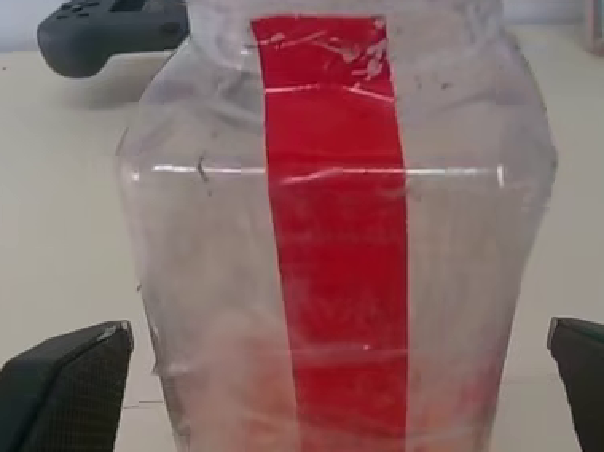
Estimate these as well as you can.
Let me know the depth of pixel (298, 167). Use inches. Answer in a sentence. Pixel (298, 167) sits 2.7 inches from the camera.
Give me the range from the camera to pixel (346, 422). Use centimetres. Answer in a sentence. The camera sees pixel (346, 422) at a depth of 7.1 centimetres.
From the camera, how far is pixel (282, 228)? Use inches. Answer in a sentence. From the lens, pixel (282, 228) is about 2.5 inches away.
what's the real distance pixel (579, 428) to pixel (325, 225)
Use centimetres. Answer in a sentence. A string stretched from pixel (579, 428) to pixel (325, 225) would measure 5.6 centimetres.
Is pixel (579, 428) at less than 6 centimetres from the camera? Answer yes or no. No.
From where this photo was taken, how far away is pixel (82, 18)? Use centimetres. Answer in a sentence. Measured from the camera, pixel (82, 18) is 36.0 centimetres away.
